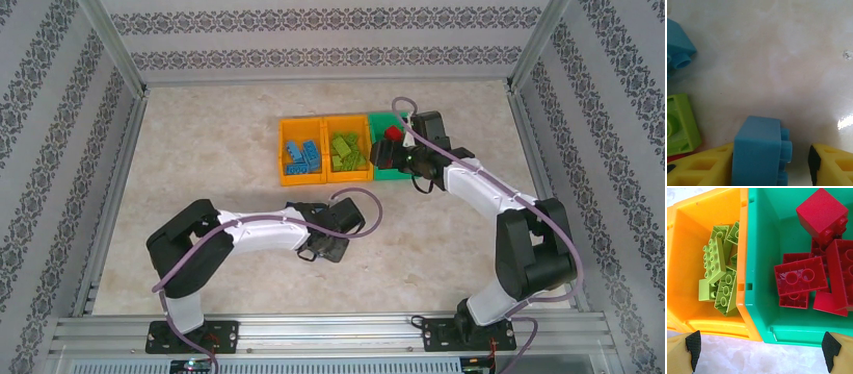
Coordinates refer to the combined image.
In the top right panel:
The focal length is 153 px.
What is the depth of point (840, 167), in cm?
7.1
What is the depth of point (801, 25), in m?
0.083
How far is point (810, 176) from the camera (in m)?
0.095
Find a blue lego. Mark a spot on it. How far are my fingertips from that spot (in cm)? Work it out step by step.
Where the fingertips would meet: pixel (776, 149), depth: about 9.4 cm
Blue lego: pixel (757, 153), depth: about 6.2 cm
Forward = object depth - fingertip depth = 6.2 - 9.4 = -3.2 cm
Right of the fingertips: about -0.8 cm
Down from the fingertips: about -1.0 cm
Distance = sqrt(forward^2 + right^2 + down^2) = sqrt((-3.2)^2 + (-0.8)^2 + (-1.0)^2) = 3.4 cm
